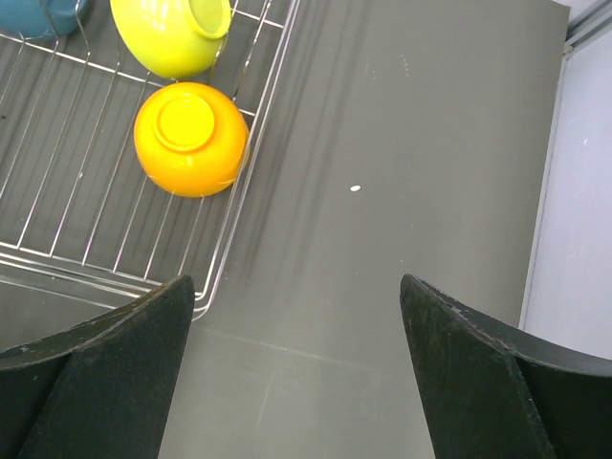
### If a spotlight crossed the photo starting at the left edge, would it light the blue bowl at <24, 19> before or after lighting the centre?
Before

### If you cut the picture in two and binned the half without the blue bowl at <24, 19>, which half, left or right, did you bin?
Right

